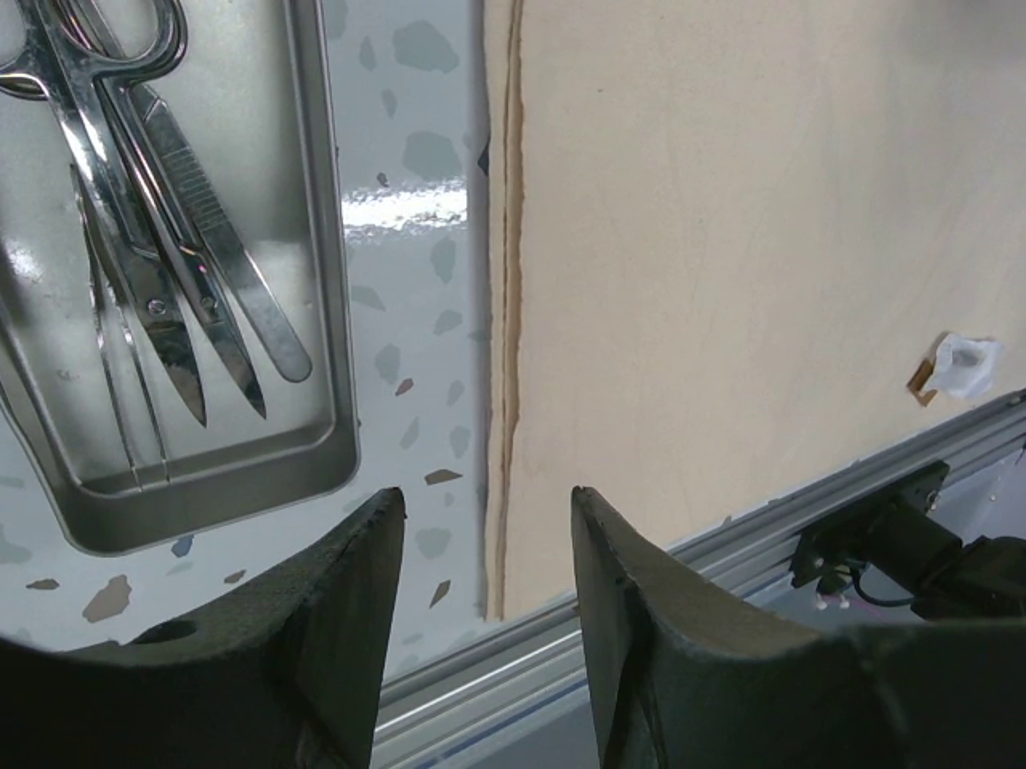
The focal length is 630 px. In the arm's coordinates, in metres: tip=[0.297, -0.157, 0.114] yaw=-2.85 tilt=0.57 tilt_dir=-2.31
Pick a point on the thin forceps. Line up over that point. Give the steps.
Thin forceps: pixel (225, 273)
Going straight down, the gripper lands at: (360, 322)
Offset right in the image ≈ -0.040 m
Offset up in the image ≈ 0.028 m
Image right, in the arm's axes = (cos(yaw), sin(yaw)) = (cos(-2.85), sin(-2.85)) = (-0.958, -0.287)
Image up, in the arm's axes = (-sin(yaw), cos(yaw)) = (0.287, -0.958)
Move = offset right · image right + offset up · image up = -0.040 · (-0.958, -0.287) + 0.028 · (0.287, -0.958) = (0.046, -0.015) m
New position = tip + move = (0.297, -0.157) + (0.046, -0.015) = (0.343, -0.172) m
Length of the move = √(0.046² + (-0.015)²) = 0.048 m
Lined up already (within 0.02 m)? 0.048 ≥ 0.02, so no
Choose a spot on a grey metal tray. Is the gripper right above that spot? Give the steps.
Grey metal tray: pixel (313, 241)
Going straight down, the gripper lands at: (360, 322)
Offset right in the image ≈ -0.012 m
Offset up in the image ≈ 0.033 m
Image right, in the arm's axes = (cos(yaw), sin(yaw)) = (cos(-2.85), sin(-2.85)) = (-0.958, -0.287)
Image up, in the arm's axes = (-sin(yaw), cos(yaw)) = (0.287, -0.958)
Move = offset right · image right + offset up · image up = -0.012 · (-0.958, -0.287) + 0.033 · (0.287, -0.958) = (0.021, -0.028) m
New position = tip + move = (0.297, -0.157) + (0.021, -0.028) = (0.318, -0.185) m
Length of the move = √(0.021² + (-0.028)²) = 0.035 m
Lined up (within 0.02 m)? 0.035 ≥ 0.02, so no
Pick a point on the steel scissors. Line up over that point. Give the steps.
Steel scissors: pixel (113, 177)
Going straight down, the gripper lands at: (360, 322)
Offset right in the image ≈ -0.061 m
Offset up in the image ≈ 0.059 m
Image right, in the arm's axes = (cos(yaw), sin(yaw)) = (cos(-2.85), sin(-2.85)) = (-0.958, -0.287)
Image up, in the arm's axes = (-sin(yaw), cos(yaw)) = (0.287, -0.958)
Move = offset right · image right + offset up · image up = -0.061 · (-0.958, -0.287) + 0.059 · (0.287, -0.958) = (0.075, -0.039) m
New position = tip + move = (0.297, -0.157) + (0.075, -0.039) = (0.372, -0.196) m
Length of the move = √(0.075² + (-0.039)²) = 0.085 m
Lined up already (within 0.02 m)? 0.085 ≥ 0.02, so no
